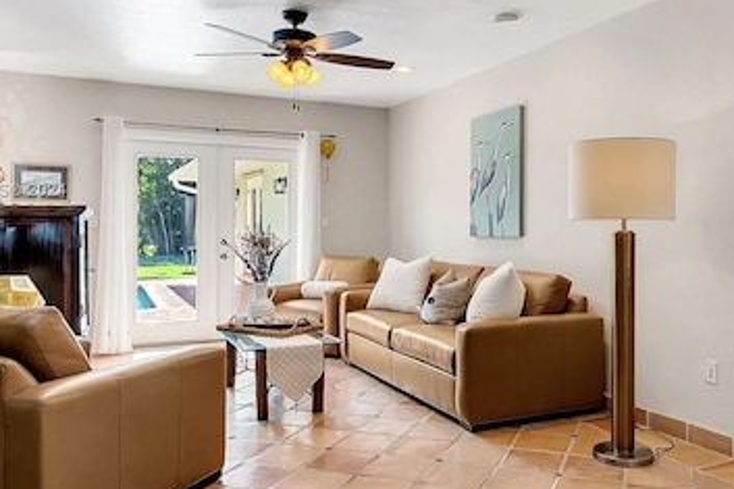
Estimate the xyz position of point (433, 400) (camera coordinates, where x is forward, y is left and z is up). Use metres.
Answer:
(4.39, -0.42, -0.94)

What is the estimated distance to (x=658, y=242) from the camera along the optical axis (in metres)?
3.81

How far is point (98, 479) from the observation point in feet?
8.98

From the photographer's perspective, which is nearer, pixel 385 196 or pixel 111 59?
pixel 111 59

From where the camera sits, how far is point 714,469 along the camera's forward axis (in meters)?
3.25

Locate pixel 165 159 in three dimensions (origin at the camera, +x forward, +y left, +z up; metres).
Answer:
(7.01, 1.86, 0.82)

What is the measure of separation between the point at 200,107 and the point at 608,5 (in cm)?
427

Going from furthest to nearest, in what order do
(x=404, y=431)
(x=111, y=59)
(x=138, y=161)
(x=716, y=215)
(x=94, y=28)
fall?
(x=138, y=161)
(x=111, y=59)
(x=94, y=28)
(x=404, y=431)
(x=716, y=215)

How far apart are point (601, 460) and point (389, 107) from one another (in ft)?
16.4

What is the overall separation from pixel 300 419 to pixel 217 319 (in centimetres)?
303

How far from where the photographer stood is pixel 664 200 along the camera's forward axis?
3.23 metres

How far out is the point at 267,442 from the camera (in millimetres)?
3968

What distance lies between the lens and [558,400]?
4.16 metres

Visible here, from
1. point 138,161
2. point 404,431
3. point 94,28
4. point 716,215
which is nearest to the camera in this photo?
point 716,215

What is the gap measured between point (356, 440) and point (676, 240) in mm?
2027

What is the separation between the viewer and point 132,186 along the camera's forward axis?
6862mm

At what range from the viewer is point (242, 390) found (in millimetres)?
5130

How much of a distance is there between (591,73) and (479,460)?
2435mm

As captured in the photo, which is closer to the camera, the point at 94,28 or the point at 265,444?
the point at 265,444

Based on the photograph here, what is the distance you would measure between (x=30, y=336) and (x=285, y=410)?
2148mm

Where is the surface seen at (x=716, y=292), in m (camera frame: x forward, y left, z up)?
(3.44, -1.76, -0.25)

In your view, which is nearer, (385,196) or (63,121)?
(63,121)

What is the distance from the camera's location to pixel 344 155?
7.56 metres
